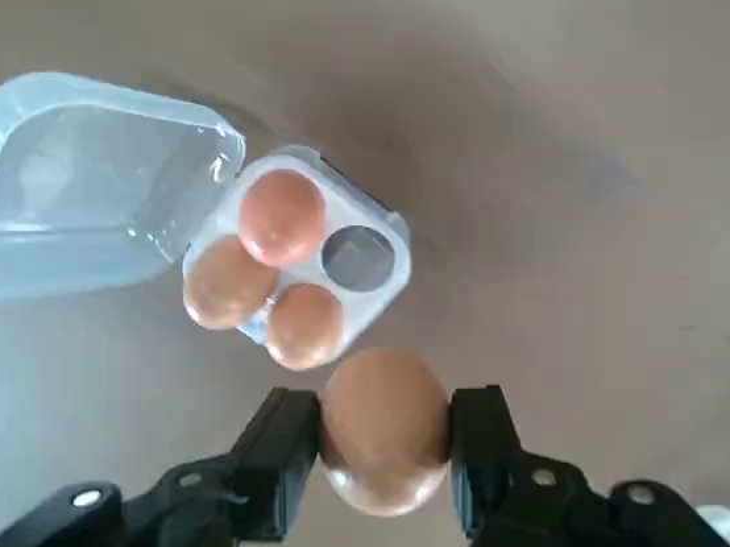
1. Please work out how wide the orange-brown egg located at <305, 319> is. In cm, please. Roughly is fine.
about 4 cm
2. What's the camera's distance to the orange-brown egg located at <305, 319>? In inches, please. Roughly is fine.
about 11 in
